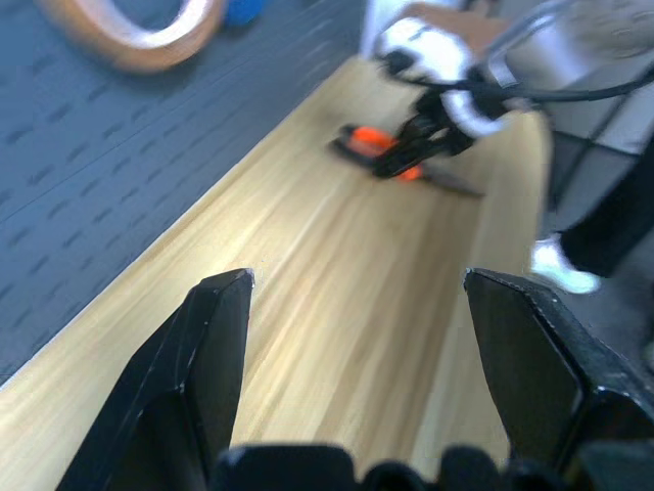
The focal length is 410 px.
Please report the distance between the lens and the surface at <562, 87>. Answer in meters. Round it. 0.29 meters.
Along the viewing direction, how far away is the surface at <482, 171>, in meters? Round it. 0.44 meters.
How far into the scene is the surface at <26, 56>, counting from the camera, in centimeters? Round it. 18 centimeters.
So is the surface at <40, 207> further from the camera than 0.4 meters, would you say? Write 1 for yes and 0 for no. 0
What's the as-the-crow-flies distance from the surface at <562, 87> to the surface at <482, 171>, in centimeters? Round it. 16 centimeters.
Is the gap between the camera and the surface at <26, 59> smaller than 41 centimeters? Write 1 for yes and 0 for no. 1
